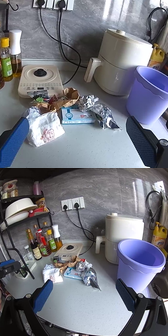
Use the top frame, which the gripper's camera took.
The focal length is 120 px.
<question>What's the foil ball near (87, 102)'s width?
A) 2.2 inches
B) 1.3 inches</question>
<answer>A</answer>
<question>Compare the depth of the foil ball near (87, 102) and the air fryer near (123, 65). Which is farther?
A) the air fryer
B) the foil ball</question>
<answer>A</answer>
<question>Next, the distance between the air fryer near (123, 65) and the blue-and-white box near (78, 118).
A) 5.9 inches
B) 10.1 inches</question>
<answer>B</answer>
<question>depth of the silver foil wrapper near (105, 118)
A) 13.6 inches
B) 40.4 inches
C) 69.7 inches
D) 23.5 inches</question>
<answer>A</answer>
